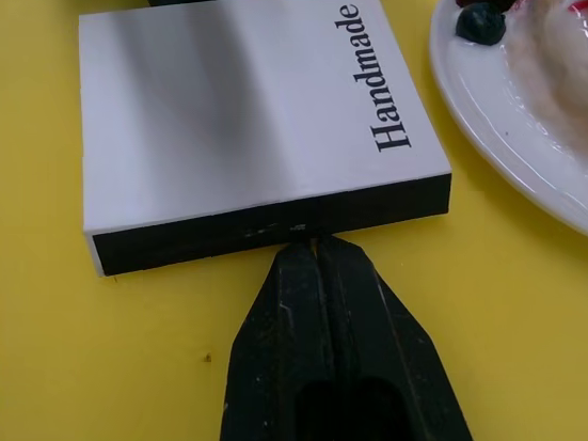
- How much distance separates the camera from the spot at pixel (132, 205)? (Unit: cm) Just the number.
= 8.4
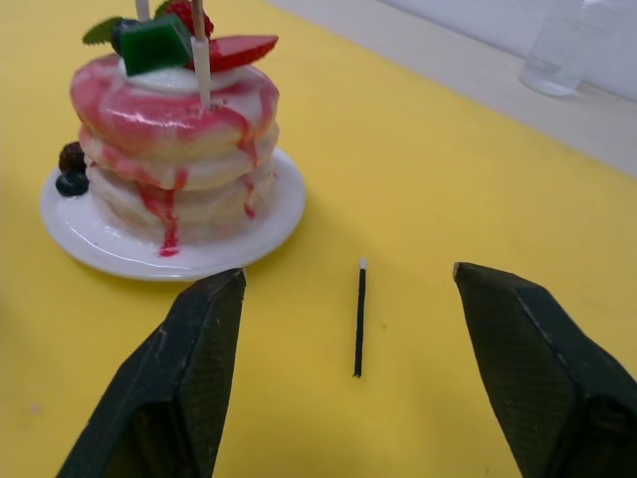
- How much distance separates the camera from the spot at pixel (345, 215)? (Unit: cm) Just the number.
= 22.2
